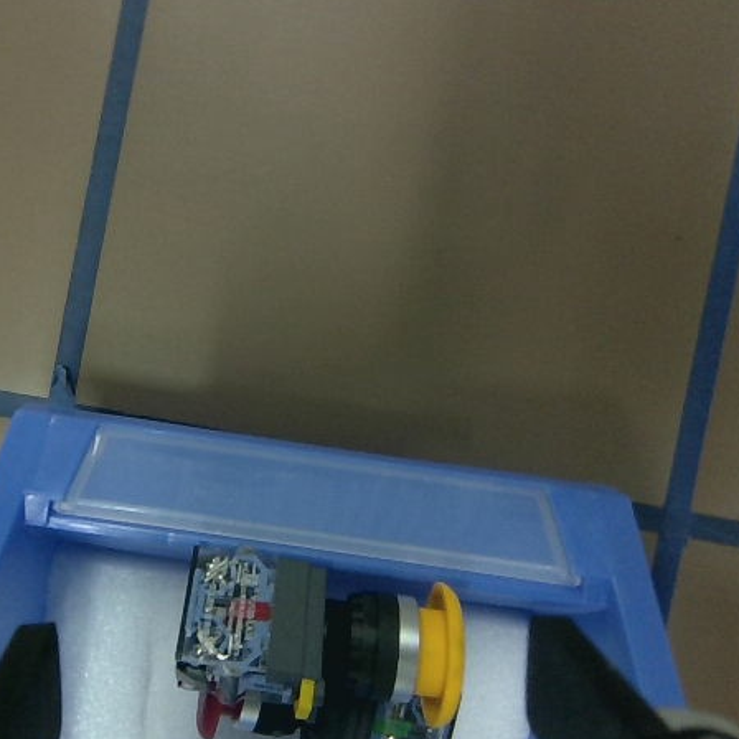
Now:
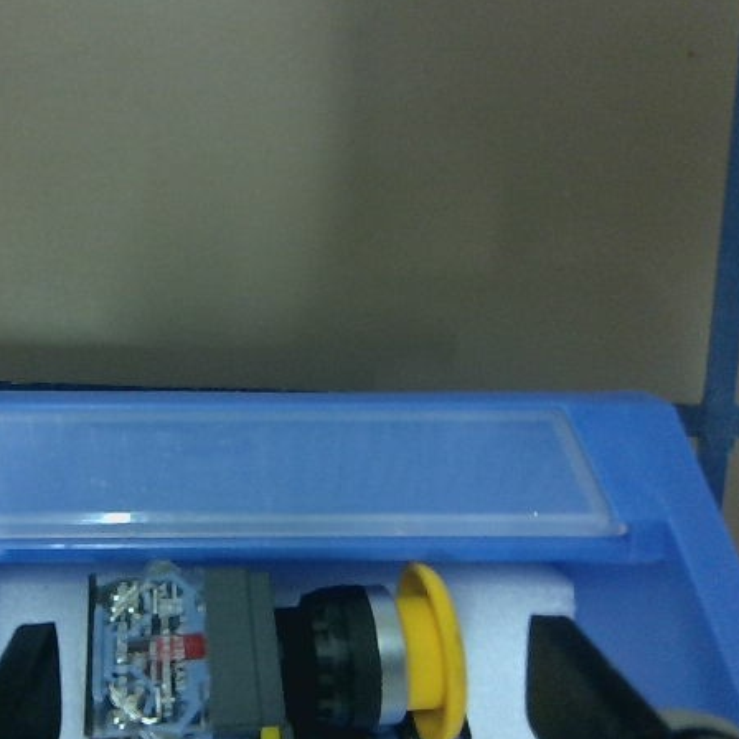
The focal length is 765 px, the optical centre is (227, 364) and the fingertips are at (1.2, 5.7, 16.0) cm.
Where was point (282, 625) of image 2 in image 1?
[329, 610]
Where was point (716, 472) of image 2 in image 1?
[671, 564]
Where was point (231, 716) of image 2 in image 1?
[281, 666]
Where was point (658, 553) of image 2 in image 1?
[603, 602]
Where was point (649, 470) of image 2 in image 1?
[602, 542]
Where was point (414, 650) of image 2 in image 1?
[426, 648]
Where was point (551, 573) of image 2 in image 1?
[524, 615]
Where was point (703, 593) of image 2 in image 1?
[630, 636]
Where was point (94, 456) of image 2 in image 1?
[199, 473]
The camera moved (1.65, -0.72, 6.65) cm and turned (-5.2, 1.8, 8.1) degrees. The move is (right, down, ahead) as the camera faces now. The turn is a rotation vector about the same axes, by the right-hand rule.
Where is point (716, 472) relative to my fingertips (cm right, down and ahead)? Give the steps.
Same point in image 1: (671, 564)
Lens distortion: small
Corrected for the turn = (671, 564) rotated by (5.2, -1.8, -8.1) degrees = (651, 428)
Disparity in x = 651 - 716 = -65 px
Pixels from centre = 651 - 227 = 424 px
Depth = (focal length · move right - pixels from centre · move ahead) / disparity = (765 · 1.65 - 424 · 6.65) / (-65) = (1262.25 - 2819.6) / (-65) = -1557.35 / (-65) = 24.0 cm
Right of the camera = (x - centre x) · depth / focal length = (716 - 227) · 24.0 / 765 = 15.3 cm
Down from the camera = (y - centre y) · depth / focal length = (472 - 364) · 24.0 / 765 = 3.4 cm
From the fingertips = (right, down, depth) - fingertips = (15.3, 3.4, 24.0) - (1.2, 5.7, 16.0) = (14.1, -2.3, 8.0) cm
Between the fingers? no
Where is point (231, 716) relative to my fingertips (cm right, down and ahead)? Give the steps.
Same point in image 1: (281, 666)
Lens distortion: small
Corrected for the turn = (281, 666) rotated by (5.2, -1.8, -8.1) degrees = (292, 579)
Disparity in y = 579 - 716 = -137 px
Pixels from centre = 579 - 364 = 215 px
Depth = (focal length · move down - pixels from centre · move ahead) / disparity = (765 · (-0.72) - 215 · 6.65) / (-137) = (-550.8 - 1429.75) / (-137) = -1980.55 / (-137) = 14.5 cm
Right of the camera = (x - centre x) · depth / focal length = (231 - 227) · 14.5 / 765 = 0.1 cm
Down from the camera = (y - centre y) · depth / focal length = (716 - 364) · 14.5 / 765 = 6.7 cm
From the fingertips = (right, down, depth) - fingertips = (0.1, 6.7, 14.5) - (1.2, 5.7, 16.0) = (-1.1, 1.0, -1.5) cm
Between the fingers? yes
